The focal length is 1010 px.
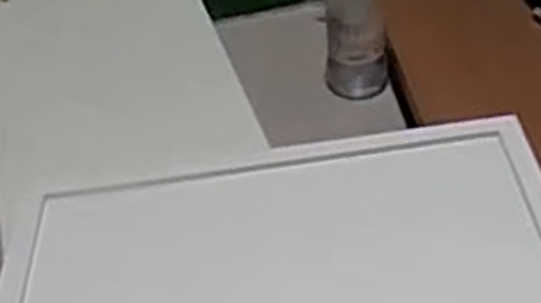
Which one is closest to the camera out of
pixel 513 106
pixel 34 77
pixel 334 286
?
pixel 334 286

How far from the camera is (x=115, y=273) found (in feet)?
2.59

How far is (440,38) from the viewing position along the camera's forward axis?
984mm

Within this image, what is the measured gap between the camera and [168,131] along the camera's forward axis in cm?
93.6

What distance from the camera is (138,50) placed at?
1.04 m

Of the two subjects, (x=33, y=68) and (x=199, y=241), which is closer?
(x=199, y=241)

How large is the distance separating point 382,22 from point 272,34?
0.529 ft

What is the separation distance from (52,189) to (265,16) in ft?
1.23

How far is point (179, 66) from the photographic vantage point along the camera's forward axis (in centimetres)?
101.0

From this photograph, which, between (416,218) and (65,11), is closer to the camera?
(416,218)

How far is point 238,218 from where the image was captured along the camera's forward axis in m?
0.84

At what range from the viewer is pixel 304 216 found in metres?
0.84

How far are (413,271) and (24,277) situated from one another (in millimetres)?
302

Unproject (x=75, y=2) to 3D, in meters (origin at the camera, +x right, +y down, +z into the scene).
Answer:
(-0.211, -0.162, 1.120)

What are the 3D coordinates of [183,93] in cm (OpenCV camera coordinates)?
(-8.3, -5.5, 97.6)

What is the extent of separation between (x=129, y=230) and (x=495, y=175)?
11.82 inches

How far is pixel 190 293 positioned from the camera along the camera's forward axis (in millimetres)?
789

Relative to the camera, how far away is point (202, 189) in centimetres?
85.8

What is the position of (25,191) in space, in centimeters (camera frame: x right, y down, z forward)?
(-20.6, 3.4, 88.1)

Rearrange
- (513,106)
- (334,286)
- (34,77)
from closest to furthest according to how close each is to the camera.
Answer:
(334,286) < (513,106) < (34,77)

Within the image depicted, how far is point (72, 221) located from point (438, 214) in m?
0.30

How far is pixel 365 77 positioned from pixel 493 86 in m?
0.15

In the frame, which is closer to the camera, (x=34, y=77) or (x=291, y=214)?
(x=291, y=214)
